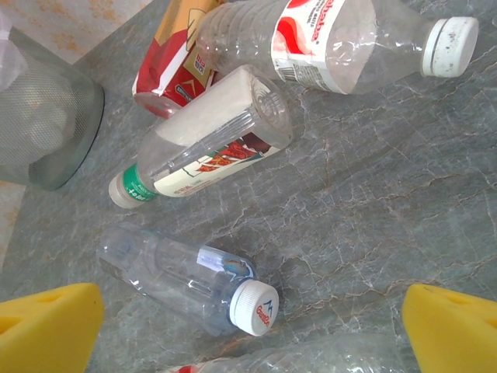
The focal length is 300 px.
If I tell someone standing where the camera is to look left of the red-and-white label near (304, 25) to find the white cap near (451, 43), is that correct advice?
no
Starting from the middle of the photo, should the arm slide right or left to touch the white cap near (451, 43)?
right
